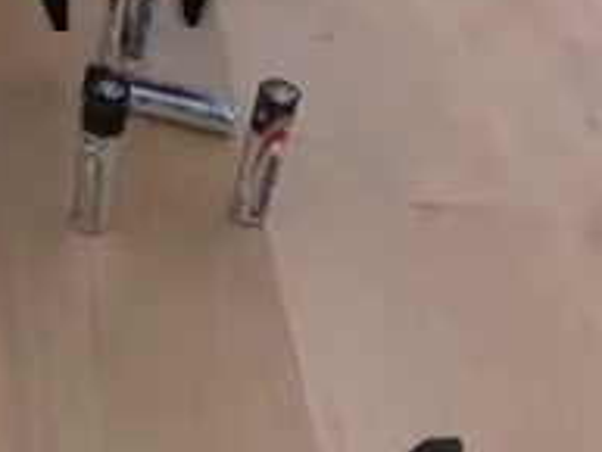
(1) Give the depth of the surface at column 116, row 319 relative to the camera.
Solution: 24 cm
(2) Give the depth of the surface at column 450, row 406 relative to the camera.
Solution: 24 cm
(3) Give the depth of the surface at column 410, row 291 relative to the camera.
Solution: 27 cm
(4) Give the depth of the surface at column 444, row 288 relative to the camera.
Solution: 27 cm
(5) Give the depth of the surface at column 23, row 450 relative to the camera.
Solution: 21 cm
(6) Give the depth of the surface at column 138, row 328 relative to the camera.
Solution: 24 cm
